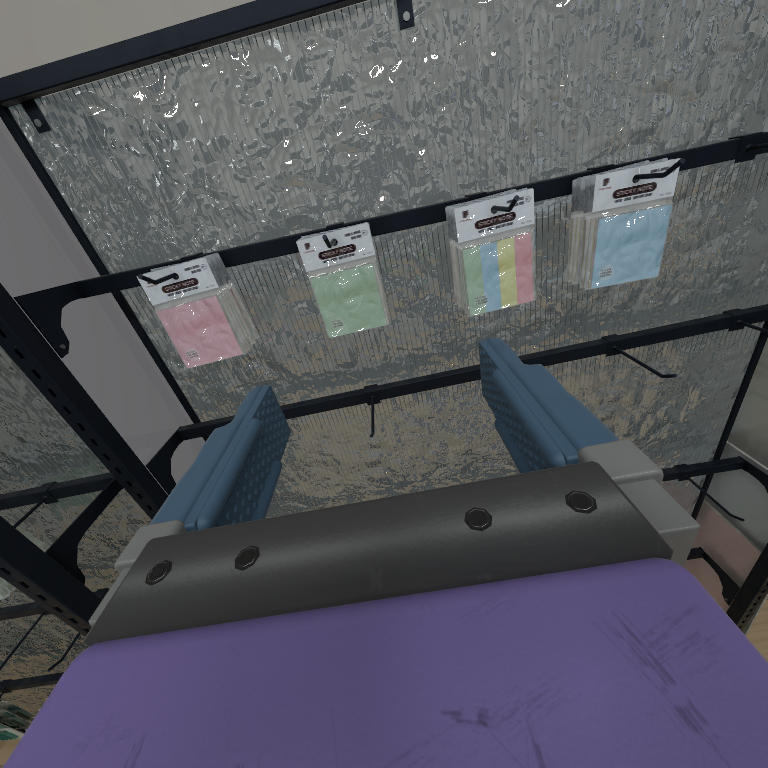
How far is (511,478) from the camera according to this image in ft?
0.21

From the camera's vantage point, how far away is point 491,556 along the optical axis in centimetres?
5.2

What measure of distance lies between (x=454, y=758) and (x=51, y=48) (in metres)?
1.12

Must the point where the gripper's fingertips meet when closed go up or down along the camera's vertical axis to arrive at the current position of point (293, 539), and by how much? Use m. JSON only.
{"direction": "down", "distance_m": 0.027}

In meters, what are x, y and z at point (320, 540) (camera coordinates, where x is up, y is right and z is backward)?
(-0.029, -0.012, -0.061)

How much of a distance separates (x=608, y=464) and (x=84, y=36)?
108.3cm

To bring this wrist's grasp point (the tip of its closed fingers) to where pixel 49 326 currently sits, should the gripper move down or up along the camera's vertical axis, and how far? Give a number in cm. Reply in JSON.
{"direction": "up", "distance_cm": 6.9}

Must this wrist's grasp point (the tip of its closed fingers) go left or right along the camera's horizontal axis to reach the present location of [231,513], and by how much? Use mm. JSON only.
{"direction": "left", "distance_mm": 44}

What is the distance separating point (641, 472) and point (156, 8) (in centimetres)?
102.7

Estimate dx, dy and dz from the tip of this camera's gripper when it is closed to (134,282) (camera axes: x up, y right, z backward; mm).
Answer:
(135, -323, -273)

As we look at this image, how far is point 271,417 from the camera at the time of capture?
0.14 m

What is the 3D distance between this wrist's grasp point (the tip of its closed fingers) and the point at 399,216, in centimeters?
32.3

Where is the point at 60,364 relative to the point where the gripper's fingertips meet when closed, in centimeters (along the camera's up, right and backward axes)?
(2.5, -37.9, -23.2)

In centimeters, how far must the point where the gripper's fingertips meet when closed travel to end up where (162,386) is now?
109.1

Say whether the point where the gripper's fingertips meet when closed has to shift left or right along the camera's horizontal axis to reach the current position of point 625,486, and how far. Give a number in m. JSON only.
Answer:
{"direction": "right", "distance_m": 0.053}

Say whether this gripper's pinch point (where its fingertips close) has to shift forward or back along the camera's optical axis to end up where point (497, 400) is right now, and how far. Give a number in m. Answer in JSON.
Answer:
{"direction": "back", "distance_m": 0.026}

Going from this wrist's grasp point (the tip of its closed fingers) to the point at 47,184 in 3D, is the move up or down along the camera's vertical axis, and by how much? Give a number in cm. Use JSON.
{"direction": "up", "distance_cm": 25.0}

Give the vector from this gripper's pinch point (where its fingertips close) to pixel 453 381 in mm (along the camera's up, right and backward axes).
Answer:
(6, 113, -365)

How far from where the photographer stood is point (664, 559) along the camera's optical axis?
47 mm

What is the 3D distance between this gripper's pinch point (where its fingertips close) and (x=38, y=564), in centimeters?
45.4
